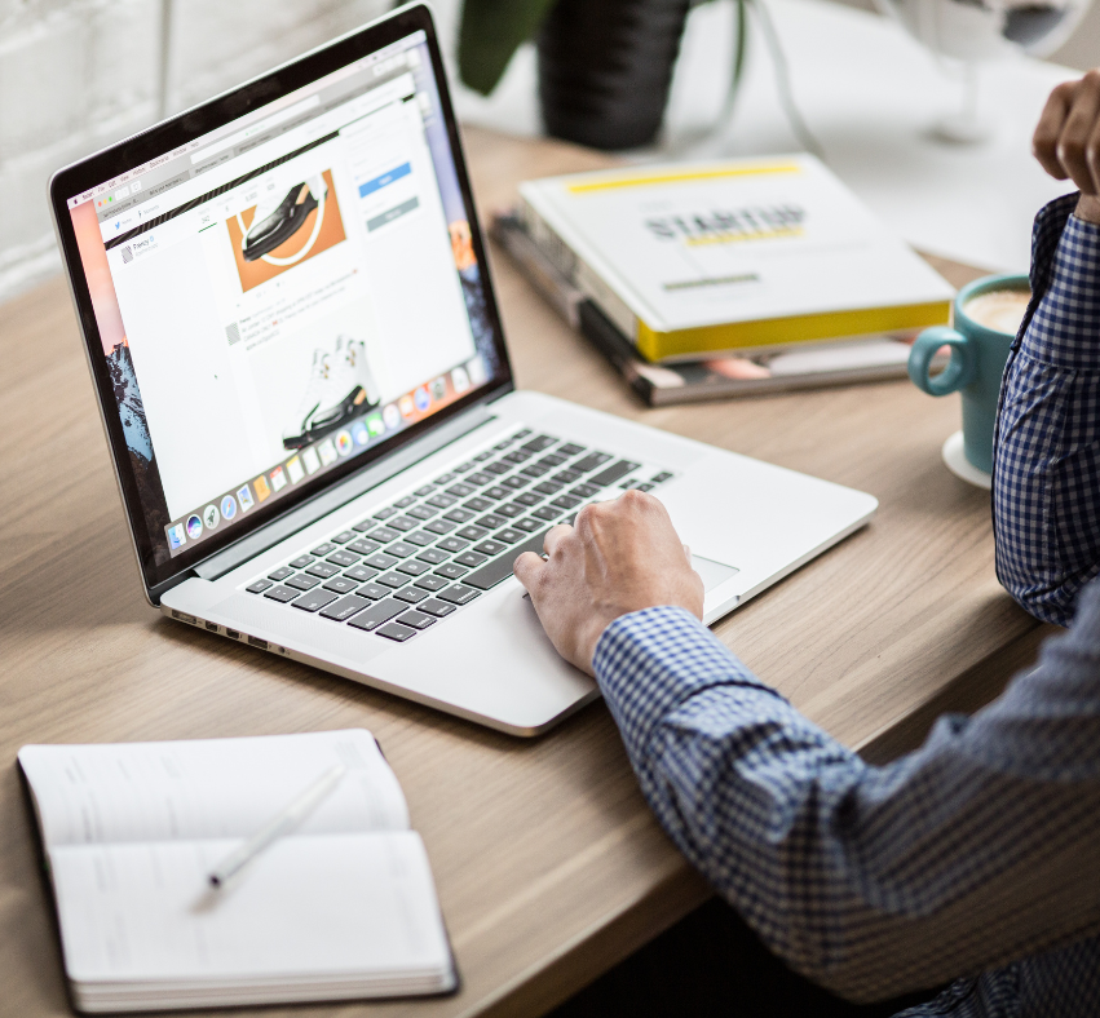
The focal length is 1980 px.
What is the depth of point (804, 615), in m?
1.078
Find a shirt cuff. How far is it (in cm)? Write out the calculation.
Position in the image: (662, 668)
Edges: (597, 676), (734, 658)
Apparent span = √((734 - 597)² + (676 - 658)²) = 138 px
Physical span ≈ 6.8 cm
Depth = focal length · physical span / apparent span = 1980 · 6.8 / 138 = 97.6 cm
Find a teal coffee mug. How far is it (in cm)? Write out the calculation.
Position in the image: (973, 363)
Edges: (955, 472), (986, 278)
Apparent span = √((986 - 955)² + (472 - 278)²) = 196 px
Physical span ≈ 11.8 cm
Depth = focal length · physical span / apparent span = 1980 · 11.8 / 196 = 119.2 cm
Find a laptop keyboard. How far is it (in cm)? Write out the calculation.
Position in the image: (451, 536)
Edges: (288, 606), (665, 470)
Apparent span = √((665 - 288)² + (606 - 470)²) = 401 px
Physical span ≈ 22.6 cm
Depth = focal length · physical span / apparent span = 1980 · 22.6 / 401 = 111.6 cm
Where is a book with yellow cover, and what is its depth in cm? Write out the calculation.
Position in the image: (729, 256)
Edges: (524, 225), (950, 287)
Apparent span = √((950 - 524)² + (287 - 225)²) = 430 px
Physical span ≈ 29.8 cm
Depth = focal length · physical span / apparent span = 1980 · 29.8 / 430 = 137.2 cm
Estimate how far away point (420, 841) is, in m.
0.917
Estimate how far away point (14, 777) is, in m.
0.964
